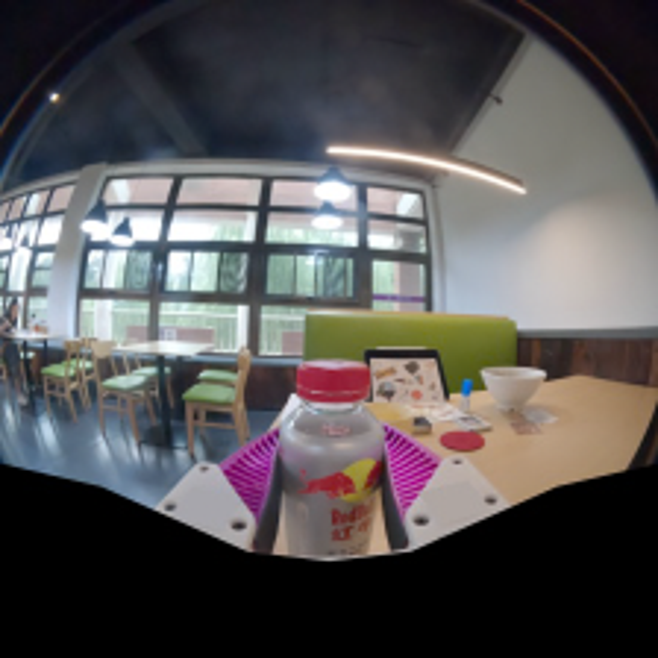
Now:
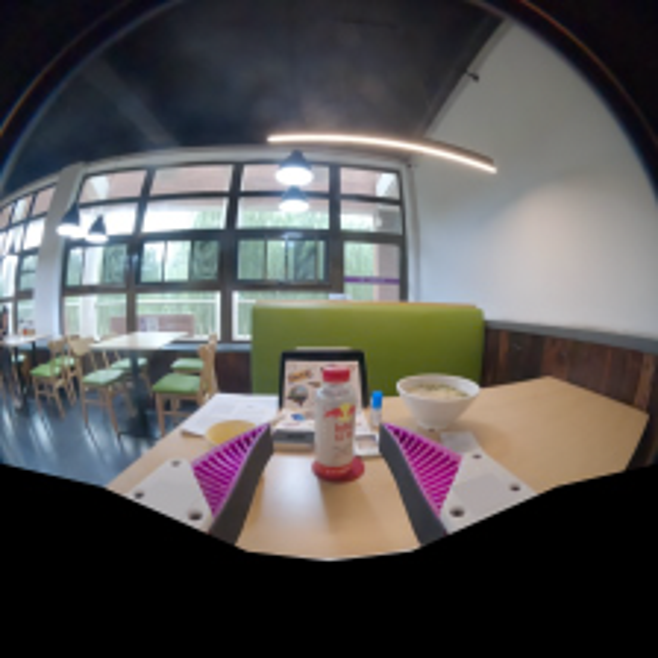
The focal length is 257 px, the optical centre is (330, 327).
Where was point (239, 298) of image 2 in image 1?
[267, 312]
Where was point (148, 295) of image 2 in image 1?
[172, 304]
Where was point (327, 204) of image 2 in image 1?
[354, 222]
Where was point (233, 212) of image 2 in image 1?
[262, 227]
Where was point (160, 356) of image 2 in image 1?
[184, 367]
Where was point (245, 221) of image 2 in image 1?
[273, 236]
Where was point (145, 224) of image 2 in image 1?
[171, 232]
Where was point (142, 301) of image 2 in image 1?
[164, 310]
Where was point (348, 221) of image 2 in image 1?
[375, 240]
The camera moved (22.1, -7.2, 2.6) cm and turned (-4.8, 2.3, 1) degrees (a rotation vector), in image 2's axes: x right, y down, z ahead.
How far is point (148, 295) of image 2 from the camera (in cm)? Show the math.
Same point in image 1: (172, 304)
Lens distortion: too large to triangulate
Depth ≈ 269.3 cm
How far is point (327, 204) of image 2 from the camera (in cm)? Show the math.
Same point in image 1: (354, 222)
Lens distortion: too large to triangulate
Depth ≈ 312.1 cm
